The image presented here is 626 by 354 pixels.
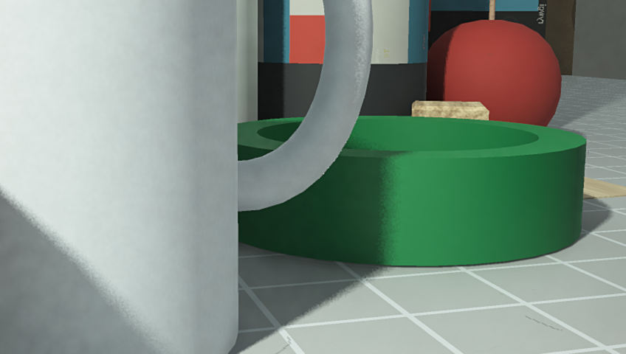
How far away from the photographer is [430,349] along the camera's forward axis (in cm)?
14.1

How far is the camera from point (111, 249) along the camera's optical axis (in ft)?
0.375

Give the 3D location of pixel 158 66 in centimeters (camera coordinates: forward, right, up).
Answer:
(11.6, -2.1, 1.5)

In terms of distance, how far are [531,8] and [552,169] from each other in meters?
0.250

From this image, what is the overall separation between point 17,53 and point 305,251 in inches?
4.03

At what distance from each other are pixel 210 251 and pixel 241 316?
3.1 centimetres

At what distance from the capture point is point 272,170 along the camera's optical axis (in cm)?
16.5

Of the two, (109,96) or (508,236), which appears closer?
(109,96)

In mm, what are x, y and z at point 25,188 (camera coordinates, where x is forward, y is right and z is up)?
(108, -36, -1)

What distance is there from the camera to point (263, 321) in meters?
0.154

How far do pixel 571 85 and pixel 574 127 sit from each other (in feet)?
1.467

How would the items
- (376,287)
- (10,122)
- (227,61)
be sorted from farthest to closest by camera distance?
(376,287) > (227,61) > (10,122)

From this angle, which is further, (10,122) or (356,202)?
(356,202)

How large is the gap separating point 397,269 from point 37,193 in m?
0.098

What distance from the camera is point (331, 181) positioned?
19.1cm

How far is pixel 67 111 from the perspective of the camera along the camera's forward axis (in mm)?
109

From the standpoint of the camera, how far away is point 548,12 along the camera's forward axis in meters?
1.150

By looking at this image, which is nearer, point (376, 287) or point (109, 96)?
point (109, 96)

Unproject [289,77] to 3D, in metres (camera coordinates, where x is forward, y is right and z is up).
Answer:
(0.314, -0.009, 0.036)

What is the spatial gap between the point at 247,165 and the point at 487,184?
5.8 cm

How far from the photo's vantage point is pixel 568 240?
0.209m

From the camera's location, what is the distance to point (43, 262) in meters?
0.110

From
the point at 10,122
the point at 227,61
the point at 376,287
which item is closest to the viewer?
the point at 10,122
